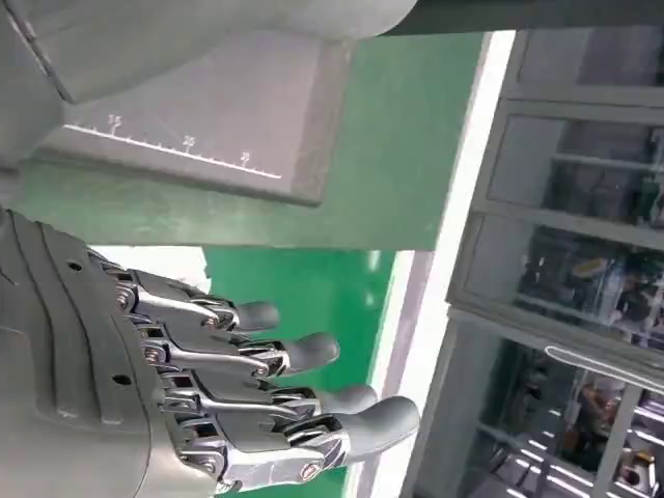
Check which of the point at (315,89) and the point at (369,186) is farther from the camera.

It would be the point at (369,186).

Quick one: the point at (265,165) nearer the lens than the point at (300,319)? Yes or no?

Yes

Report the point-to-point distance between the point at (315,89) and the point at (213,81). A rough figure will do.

Close to 4 in.

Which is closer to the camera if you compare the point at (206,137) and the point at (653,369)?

Pretty sure it's the point at (206,137).

